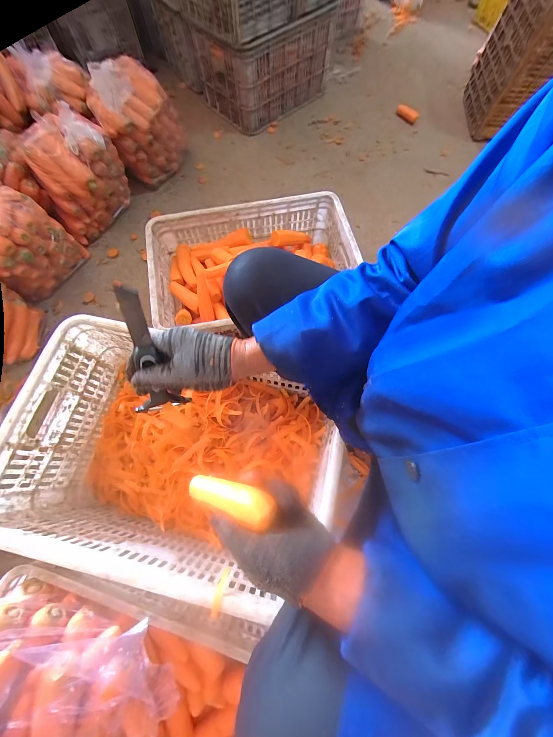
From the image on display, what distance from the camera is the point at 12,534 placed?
457mm

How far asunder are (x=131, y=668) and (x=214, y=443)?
0.36 meters

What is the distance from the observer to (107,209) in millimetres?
1058

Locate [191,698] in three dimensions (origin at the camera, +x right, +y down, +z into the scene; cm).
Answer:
(-14.7, 57.1, 47.4)

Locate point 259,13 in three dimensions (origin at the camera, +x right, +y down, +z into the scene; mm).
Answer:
(-65, -1380, 1066)

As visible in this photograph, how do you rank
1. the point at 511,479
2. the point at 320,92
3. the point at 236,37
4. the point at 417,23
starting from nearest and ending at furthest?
the point at 511,479, the point at 236,37, the point at 320,92, the point at 417,23

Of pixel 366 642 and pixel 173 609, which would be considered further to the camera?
pixel 173 609

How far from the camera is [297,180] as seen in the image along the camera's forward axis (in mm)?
1166

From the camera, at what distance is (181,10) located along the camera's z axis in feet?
4.50

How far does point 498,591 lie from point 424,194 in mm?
1396

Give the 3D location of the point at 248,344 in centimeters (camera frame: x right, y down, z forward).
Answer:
(-3.6, -3.0, 34.5)

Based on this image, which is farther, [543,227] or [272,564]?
[272,564]

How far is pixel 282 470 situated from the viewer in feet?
2.07

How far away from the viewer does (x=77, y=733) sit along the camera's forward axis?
0.35 metres

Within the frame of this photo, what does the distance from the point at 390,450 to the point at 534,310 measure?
0.19 m

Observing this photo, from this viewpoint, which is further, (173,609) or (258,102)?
(258,102)

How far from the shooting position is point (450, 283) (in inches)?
7.46

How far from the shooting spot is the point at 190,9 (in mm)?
1295

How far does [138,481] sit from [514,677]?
717 mm

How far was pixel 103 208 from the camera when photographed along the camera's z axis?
104.4 centimetres

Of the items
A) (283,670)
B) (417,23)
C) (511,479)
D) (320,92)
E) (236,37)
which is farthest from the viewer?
(417,23)

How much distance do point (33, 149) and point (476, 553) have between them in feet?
4.51

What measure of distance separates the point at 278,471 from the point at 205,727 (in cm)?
46.9
